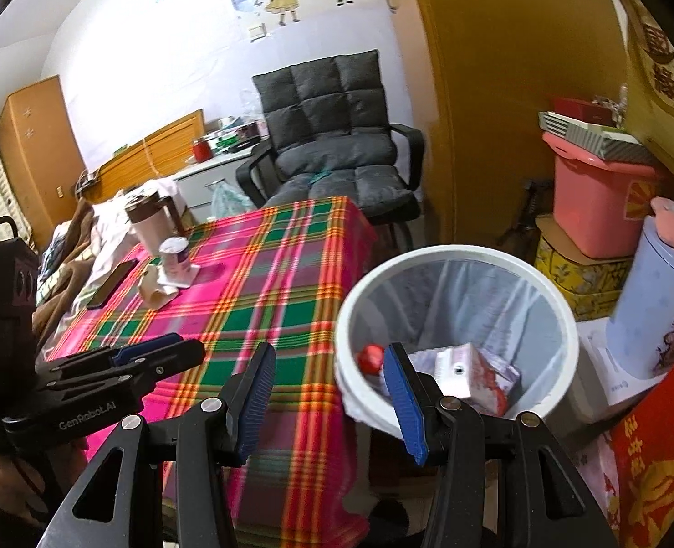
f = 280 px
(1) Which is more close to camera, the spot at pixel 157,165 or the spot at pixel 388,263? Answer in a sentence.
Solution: Weighing the spot at pixel 157,165 against the spot at pixel 388,263 for camera distance, the nearer is the spot at pixel 388,263.
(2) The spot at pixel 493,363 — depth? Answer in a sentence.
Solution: The scene depth at the spot at pixel 493,363 is 12.0 inches.
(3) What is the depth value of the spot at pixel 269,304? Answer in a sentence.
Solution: The estimated depth of the spot at pixel 269,304 from the camera is 12.7 inches.
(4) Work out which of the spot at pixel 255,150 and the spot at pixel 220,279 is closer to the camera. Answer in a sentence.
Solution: Of the spot at pixel 255,150 and the spot at pixel 220,279, the lower depth value goes to the spot at pixel 220,279.
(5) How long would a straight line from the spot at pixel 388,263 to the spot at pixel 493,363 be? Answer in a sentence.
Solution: In the real scene, the spot at pixel 388,263 and the spot at pixel 493,363 are separated by 7.4 inches, point to point.
